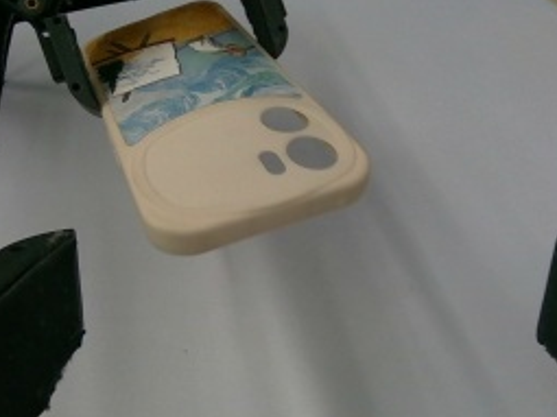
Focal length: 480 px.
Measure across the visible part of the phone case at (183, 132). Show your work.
True size ≈ 7.5 cm
Opposite edges: (115, 155), (304, 92)
Size in the image = sqrt((304 - 115)^2 + (155 - 92)^2) = 199 px
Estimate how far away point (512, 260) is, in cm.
26.1
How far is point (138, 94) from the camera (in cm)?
19.3
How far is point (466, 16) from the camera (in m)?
0.41
